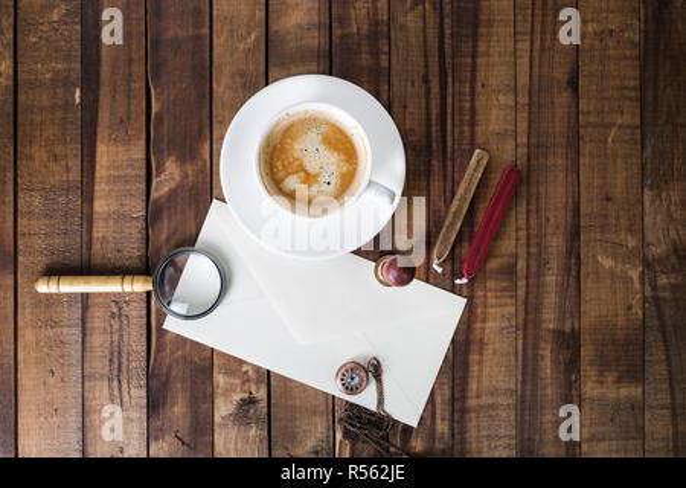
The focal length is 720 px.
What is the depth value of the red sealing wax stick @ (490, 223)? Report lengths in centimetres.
59.3 cm.
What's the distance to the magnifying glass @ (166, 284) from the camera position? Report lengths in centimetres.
58.6 cm.
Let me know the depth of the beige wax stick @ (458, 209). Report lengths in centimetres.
59.1 cm.
